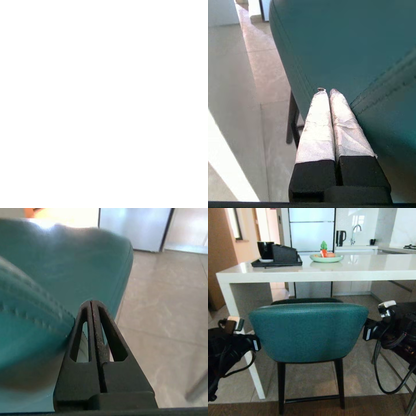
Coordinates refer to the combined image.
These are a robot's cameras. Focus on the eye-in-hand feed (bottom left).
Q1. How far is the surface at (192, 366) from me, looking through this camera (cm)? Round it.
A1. About 99 cm from the camera.

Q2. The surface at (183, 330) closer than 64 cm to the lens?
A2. no

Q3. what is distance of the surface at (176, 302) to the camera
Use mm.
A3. 1377 mm or so.

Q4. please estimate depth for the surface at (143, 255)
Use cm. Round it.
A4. Depth: 192 cm.

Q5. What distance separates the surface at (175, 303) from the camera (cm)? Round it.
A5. That's 137 cm.

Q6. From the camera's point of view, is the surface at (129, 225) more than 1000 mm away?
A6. yes

